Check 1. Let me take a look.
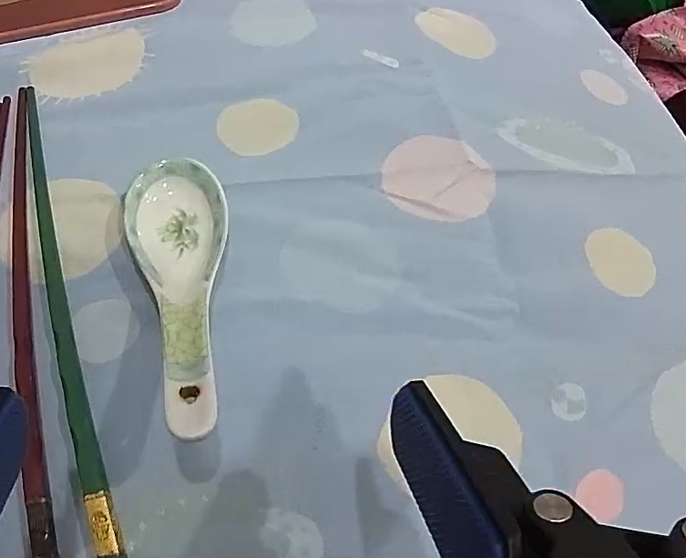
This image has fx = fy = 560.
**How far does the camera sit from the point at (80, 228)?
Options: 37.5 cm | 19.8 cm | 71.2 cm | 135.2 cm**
19.8 cm

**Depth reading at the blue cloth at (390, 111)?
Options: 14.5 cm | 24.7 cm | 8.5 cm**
24.7 cm

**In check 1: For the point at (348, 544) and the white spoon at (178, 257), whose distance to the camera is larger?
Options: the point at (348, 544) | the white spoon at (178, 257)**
the white spoon at (178, 257)

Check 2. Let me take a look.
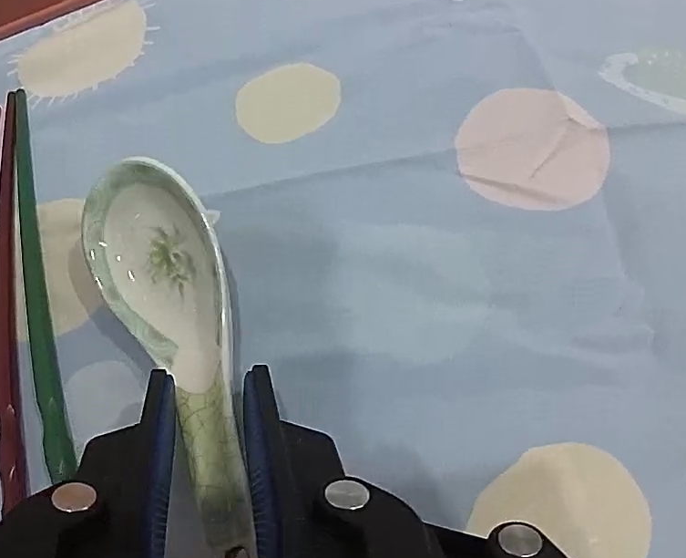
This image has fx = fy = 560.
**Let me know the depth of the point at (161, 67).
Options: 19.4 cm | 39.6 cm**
19.4 cm

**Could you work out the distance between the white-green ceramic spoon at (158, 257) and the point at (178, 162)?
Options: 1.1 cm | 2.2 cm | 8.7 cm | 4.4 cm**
4.4 cm

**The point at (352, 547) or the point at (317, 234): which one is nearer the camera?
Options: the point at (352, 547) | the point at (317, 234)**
the point at (352, 547)

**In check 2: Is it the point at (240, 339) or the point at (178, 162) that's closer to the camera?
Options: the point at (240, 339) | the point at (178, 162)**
the point at (240, 339)

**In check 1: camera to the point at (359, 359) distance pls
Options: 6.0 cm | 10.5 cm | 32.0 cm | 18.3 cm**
18.3 cm

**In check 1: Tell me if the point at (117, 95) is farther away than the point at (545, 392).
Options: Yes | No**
Yes

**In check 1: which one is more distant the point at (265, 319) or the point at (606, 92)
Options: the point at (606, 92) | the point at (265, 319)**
the point at (606, 92)

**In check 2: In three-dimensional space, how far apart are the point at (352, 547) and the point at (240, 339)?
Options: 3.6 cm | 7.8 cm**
7.8 cm

